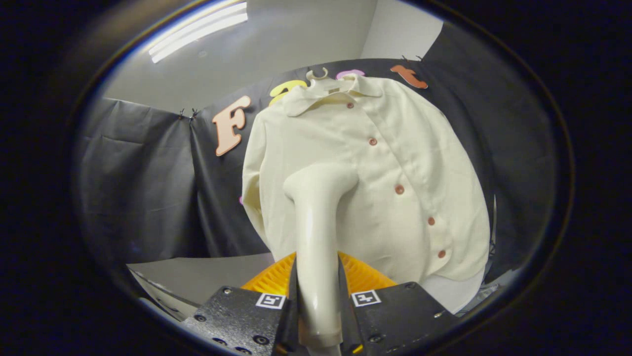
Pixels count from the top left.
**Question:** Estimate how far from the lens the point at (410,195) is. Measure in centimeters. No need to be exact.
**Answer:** 23 centimeters.

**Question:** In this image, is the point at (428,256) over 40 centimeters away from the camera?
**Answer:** No.

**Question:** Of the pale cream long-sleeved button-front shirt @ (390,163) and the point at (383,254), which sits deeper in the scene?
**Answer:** The pale cream long-sleeved button-front shirt @ (390,163).

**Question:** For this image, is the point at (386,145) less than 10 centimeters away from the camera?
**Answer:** No.

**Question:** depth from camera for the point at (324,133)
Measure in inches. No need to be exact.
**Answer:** 11 inches.

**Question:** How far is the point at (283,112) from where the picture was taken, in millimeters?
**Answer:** 305 millimeters.

